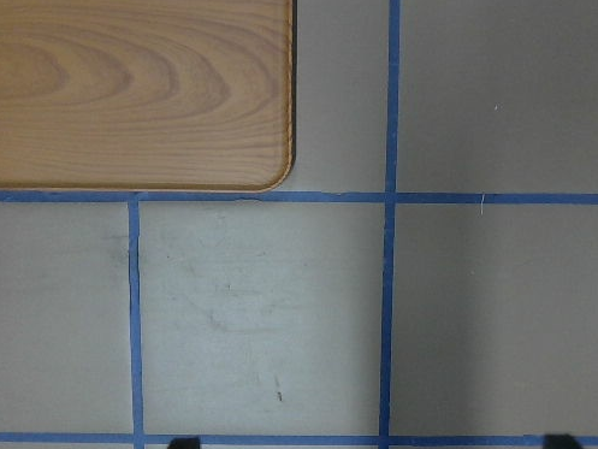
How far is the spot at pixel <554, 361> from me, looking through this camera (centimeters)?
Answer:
52.5
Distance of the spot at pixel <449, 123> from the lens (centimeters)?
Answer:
51.4
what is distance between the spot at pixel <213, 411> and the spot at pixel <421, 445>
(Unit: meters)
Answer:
0.208
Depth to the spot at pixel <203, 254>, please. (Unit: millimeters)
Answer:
533
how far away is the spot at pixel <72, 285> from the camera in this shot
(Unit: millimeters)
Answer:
540
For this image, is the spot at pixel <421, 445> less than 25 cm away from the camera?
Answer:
no
